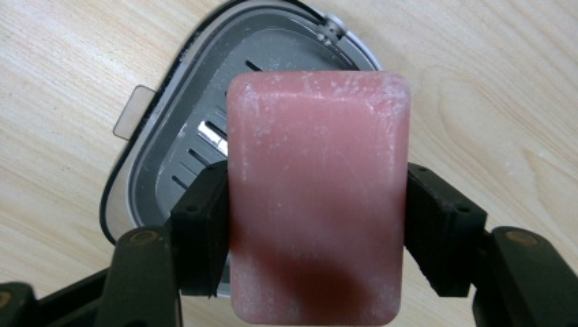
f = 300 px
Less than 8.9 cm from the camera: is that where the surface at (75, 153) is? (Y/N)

N

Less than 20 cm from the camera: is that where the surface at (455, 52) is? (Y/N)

Y

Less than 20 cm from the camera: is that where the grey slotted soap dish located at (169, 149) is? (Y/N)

Y

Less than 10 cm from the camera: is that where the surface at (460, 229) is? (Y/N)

Y

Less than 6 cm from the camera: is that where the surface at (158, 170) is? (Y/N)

N

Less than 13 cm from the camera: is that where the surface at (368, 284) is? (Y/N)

Y

